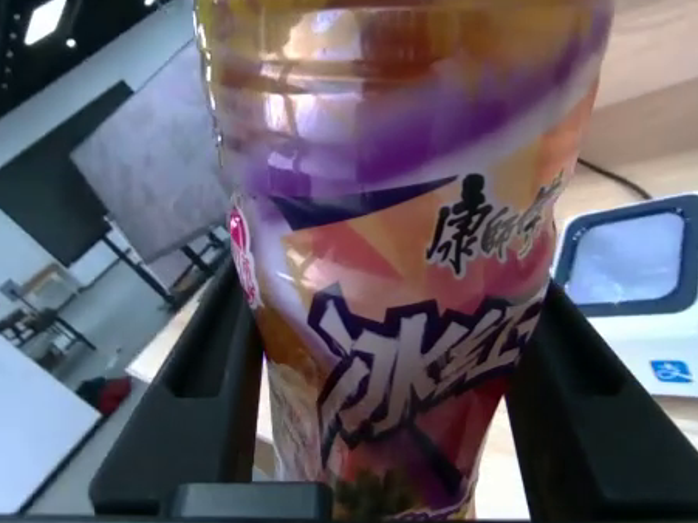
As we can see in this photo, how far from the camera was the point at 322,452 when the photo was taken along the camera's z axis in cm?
9.3

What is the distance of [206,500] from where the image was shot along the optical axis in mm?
62

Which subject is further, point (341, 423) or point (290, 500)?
point (341, 423)

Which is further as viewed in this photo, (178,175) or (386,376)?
(178,175)

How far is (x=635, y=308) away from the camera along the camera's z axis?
0.30 meters

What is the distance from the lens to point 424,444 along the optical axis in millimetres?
90

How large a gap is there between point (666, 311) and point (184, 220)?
92.8 centimetres

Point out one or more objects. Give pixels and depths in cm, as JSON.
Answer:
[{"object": "bottle", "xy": [404, 141], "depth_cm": 6.1}]

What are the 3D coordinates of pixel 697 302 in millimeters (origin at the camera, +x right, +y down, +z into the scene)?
(191, 23, 279)

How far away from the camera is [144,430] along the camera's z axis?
0.239 feet

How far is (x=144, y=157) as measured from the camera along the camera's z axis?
1010 millimetres

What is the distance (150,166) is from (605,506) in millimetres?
1068

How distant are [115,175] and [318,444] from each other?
1.11 metres

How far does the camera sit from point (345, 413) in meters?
0.09

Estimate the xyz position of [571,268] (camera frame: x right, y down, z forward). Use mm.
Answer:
(156, 5, 358)

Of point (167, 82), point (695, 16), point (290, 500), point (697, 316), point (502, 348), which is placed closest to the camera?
point (290, 500)

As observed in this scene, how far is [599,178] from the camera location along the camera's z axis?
0.53 meters
